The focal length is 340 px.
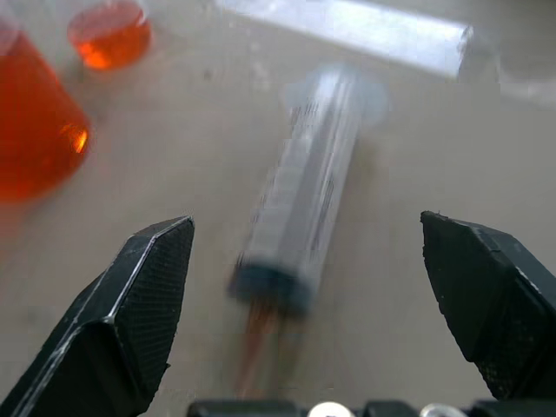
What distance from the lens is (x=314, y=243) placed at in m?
0.15

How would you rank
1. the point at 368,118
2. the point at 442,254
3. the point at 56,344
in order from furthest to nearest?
the point at 368,118, the point at 442,254, the point at 56,344

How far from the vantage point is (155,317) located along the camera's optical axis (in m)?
0.07

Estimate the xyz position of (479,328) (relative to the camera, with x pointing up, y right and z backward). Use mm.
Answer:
(-26, 44, -73)

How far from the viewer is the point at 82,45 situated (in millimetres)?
260

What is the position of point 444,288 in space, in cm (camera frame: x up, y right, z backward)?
(-2.1, 4.4, -8.9)

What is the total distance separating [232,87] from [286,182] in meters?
0.12

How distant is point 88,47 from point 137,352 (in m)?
0.27

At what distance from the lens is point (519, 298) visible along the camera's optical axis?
0.06 m

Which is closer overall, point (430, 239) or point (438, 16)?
point (430, 239)

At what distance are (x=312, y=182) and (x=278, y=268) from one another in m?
0.04

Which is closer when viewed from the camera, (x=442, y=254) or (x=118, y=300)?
(x=118, y=300)

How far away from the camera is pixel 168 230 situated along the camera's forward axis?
0.08 m

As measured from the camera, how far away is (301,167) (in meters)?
0.16

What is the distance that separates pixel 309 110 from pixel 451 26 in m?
0.16

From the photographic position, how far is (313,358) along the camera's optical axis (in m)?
0.13

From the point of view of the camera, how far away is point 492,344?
0.228ft

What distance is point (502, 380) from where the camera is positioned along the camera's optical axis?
0.07 meters

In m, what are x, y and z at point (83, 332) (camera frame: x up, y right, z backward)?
(-0.021, -0.032, -0.057)

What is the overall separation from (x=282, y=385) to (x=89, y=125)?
0.21 m

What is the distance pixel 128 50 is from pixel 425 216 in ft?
0.86

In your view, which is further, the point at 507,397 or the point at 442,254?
the point at 442,254

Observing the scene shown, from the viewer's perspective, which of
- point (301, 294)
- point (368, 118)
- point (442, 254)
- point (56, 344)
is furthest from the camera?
point (368, 118)
